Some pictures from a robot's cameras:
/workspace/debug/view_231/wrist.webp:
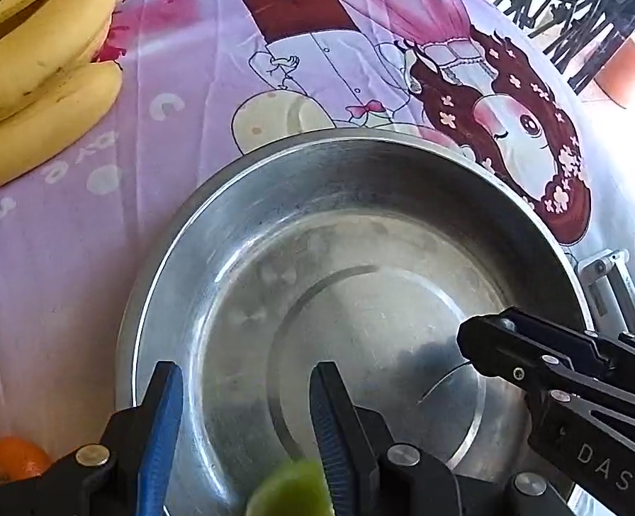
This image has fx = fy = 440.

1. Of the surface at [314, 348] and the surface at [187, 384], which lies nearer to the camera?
the surface at [187, 384]
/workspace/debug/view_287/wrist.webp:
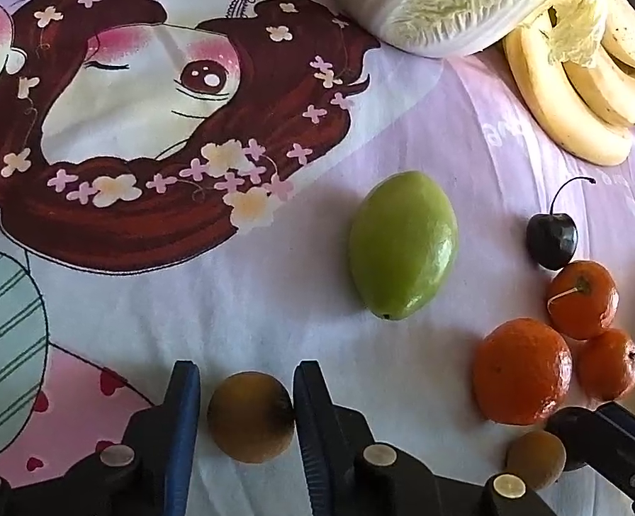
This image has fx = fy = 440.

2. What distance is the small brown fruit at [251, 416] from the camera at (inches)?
4.3 in
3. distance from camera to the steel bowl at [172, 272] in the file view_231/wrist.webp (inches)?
6.4 in
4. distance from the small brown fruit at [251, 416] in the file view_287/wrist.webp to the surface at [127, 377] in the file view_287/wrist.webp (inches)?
1.6 in
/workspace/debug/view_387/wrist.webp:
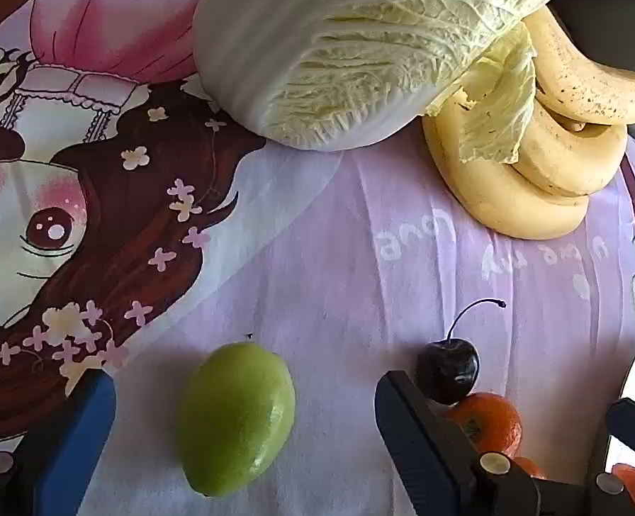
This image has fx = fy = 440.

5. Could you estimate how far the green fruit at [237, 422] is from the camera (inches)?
4.9 in
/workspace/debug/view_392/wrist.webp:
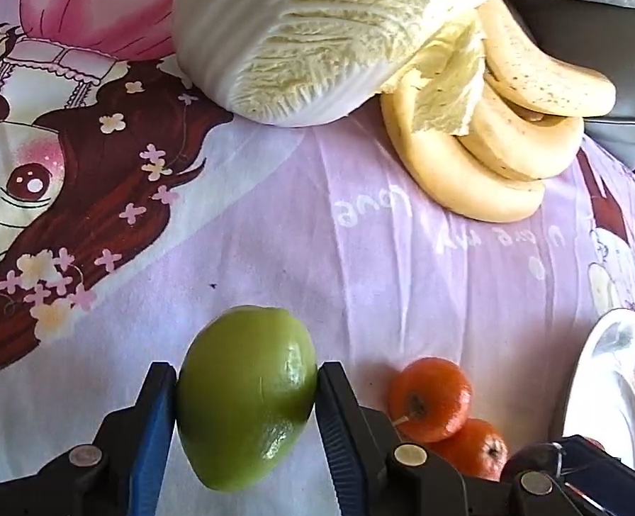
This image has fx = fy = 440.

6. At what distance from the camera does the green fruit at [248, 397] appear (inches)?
4.1 in
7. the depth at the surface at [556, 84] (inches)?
8.6 in
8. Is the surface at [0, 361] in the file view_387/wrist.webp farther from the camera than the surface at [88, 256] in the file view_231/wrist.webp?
no
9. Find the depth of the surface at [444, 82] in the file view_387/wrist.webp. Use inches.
5.8 in
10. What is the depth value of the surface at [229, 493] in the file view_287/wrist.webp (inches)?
4.5 in
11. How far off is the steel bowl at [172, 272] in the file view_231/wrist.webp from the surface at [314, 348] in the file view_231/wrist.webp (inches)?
2.9 in
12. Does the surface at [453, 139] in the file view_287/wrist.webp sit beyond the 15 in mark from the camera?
no
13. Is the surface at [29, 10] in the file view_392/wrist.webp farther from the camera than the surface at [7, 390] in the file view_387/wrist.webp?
yes
